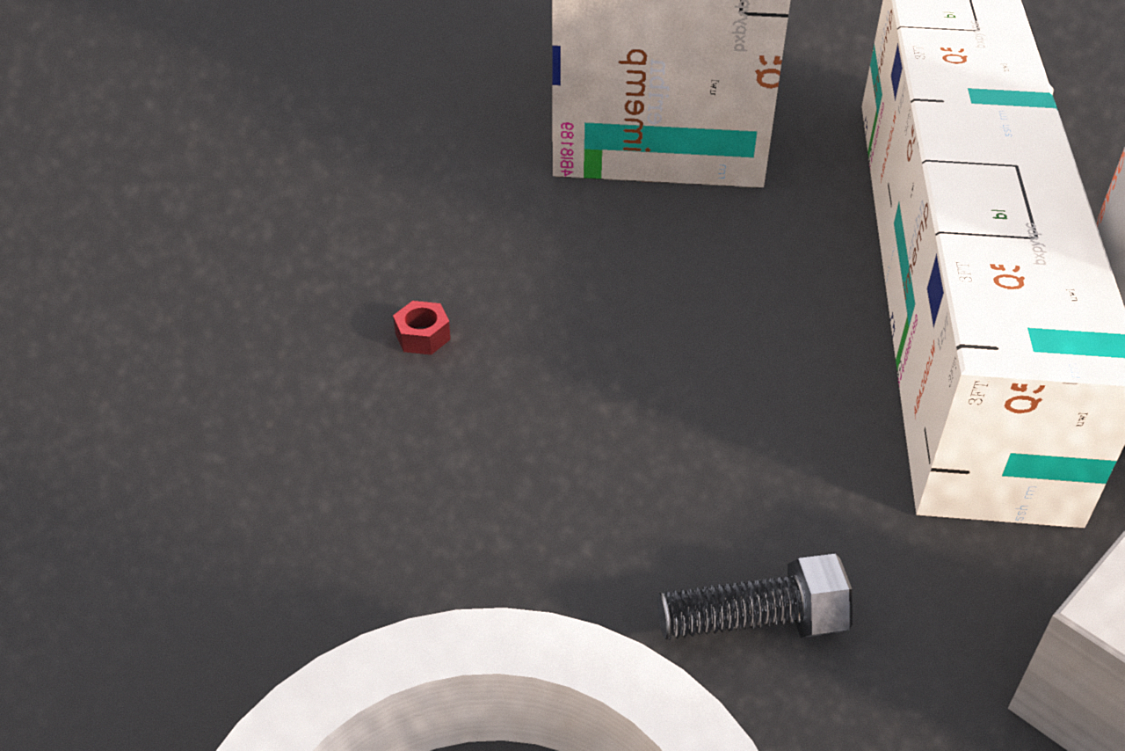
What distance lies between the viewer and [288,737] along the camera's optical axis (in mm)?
218

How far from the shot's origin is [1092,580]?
23.1 cm

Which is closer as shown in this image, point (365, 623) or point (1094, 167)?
point (365, 623)

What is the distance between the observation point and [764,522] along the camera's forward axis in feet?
0.930

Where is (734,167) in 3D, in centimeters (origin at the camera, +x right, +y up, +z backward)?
(5.1, 6.2, -37.0)

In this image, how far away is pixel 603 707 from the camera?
0.225 m

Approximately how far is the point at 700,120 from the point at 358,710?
0.206 meters

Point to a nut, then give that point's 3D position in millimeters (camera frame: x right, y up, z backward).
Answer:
(422, 318), at (-37, 15, -328)

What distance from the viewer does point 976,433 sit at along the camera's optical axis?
0.264 meters

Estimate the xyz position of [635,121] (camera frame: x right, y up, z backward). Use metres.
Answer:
(0.021, 0.074, -0.362)

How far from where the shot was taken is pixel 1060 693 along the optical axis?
0.773 ft

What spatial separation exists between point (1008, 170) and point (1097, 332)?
2.30 inches

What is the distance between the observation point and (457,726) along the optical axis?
23.9 cm

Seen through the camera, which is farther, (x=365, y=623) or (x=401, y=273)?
(x=401, y=273)

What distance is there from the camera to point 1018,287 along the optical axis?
271mm

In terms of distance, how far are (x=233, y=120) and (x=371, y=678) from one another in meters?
0.232

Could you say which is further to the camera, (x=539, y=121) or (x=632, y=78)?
(x=539, y=121)

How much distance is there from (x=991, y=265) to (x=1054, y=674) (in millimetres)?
91
